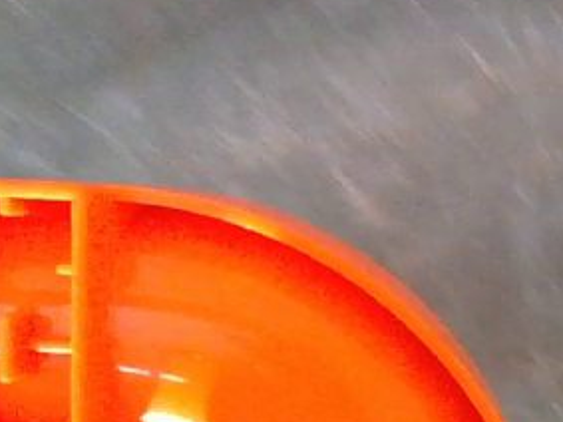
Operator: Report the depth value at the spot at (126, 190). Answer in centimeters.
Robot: 7.7 cm
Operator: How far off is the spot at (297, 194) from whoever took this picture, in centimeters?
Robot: 14.9 cm
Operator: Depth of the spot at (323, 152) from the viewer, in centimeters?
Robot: 14.8 cm
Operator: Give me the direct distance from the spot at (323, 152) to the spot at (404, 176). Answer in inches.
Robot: 0.6 in
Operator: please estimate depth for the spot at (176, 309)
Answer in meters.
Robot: 0.077 m
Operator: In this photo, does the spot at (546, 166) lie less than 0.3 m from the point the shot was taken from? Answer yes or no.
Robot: Yes
